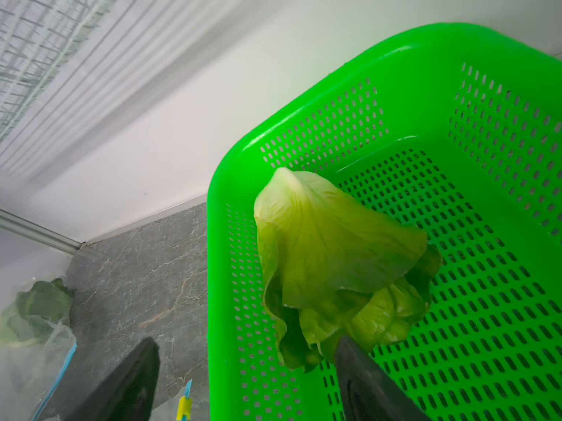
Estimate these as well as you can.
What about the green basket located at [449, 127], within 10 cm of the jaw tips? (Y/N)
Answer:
N
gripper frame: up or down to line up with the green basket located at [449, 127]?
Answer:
up
